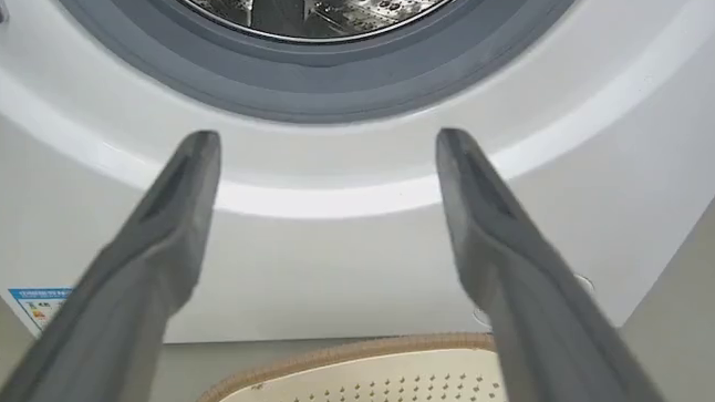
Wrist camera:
[INFO] point (436, 44) depth: 37.9 cm
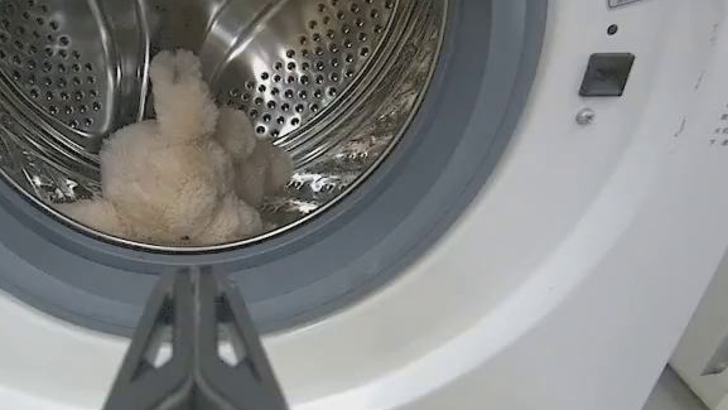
[INFO] point (178, 183) depth: 45.4 cm
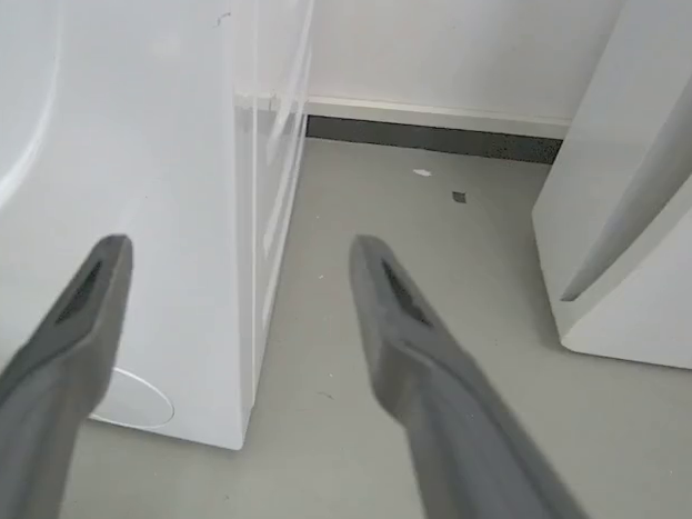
[INFO] point (220, 480) depth: 50.0 cm
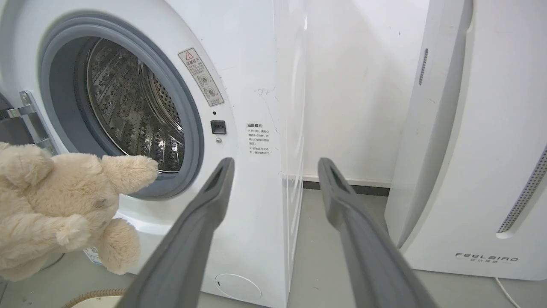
[INFO] point (227, 236) depth: 41.0 cm
